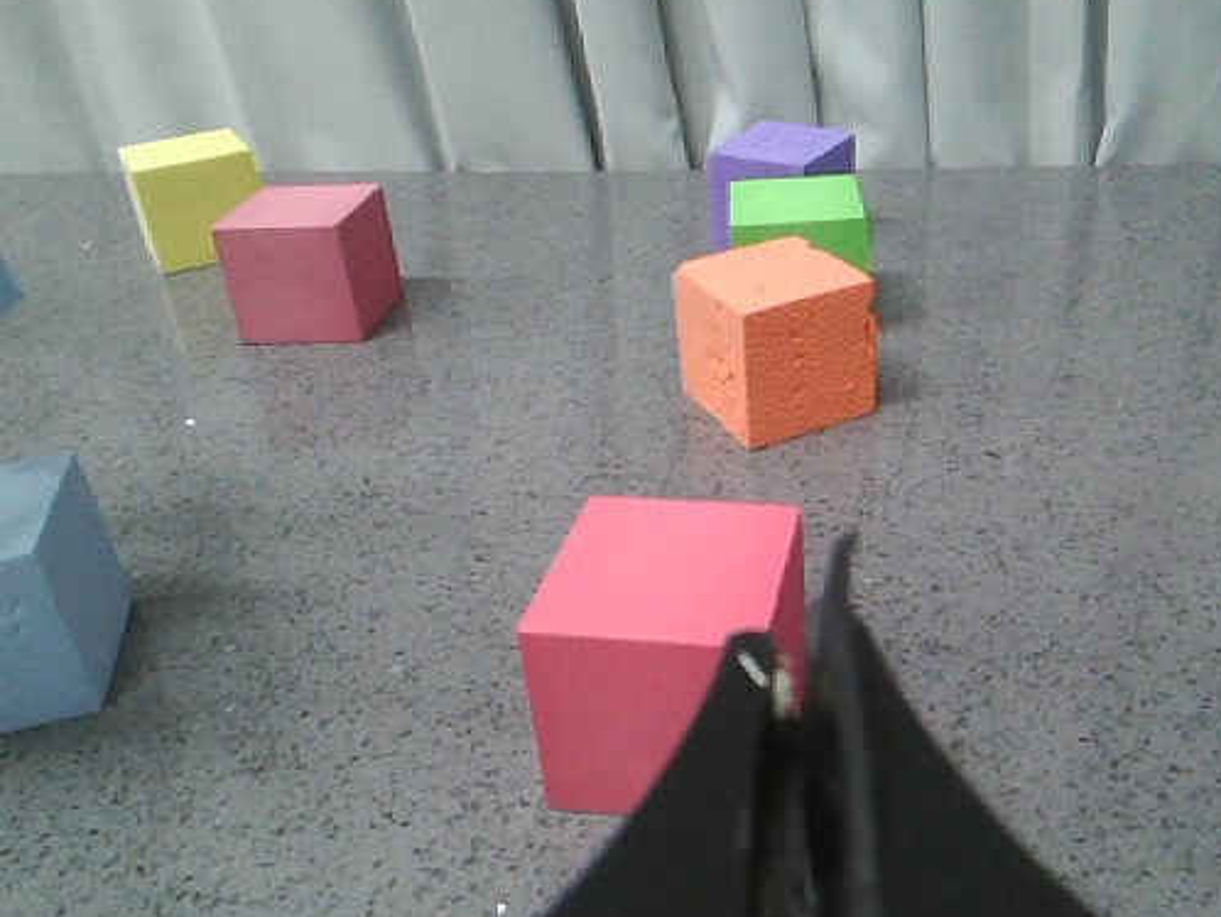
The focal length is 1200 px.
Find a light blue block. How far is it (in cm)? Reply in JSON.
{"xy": [62, 574], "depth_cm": 35.6}
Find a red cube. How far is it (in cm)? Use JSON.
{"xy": [307, 256], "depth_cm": 56.7}
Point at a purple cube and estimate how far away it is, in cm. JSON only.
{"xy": [771, 148], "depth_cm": 63.8}
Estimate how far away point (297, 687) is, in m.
0.37
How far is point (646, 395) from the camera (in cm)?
52.5
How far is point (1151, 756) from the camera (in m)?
0.33
